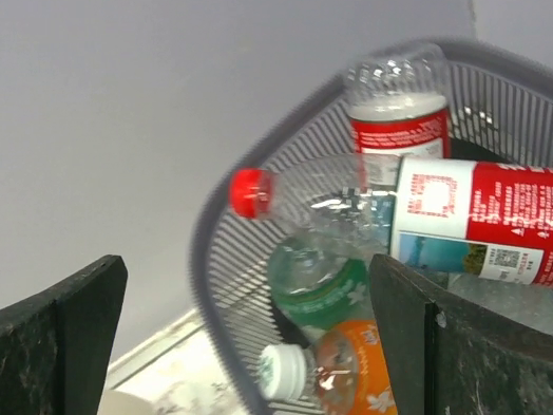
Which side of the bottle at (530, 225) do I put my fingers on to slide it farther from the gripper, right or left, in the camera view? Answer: Left
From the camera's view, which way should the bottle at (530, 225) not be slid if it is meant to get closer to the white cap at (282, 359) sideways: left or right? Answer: Right
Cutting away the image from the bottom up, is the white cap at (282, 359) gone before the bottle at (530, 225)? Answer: Yes
